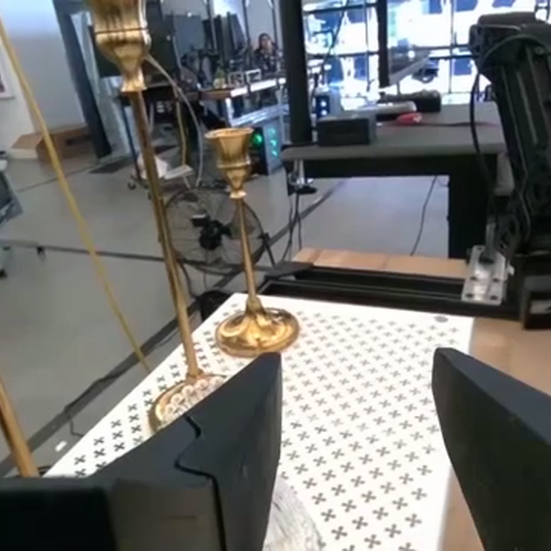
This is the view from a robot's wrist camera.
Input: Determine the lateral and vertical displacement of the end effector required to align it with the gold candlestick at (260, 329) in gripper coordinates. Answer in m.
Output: Left 0.047 metres, down 0.111 metres
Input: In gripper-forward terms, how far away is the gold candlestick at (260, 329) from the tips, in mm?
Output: 252 millimetres
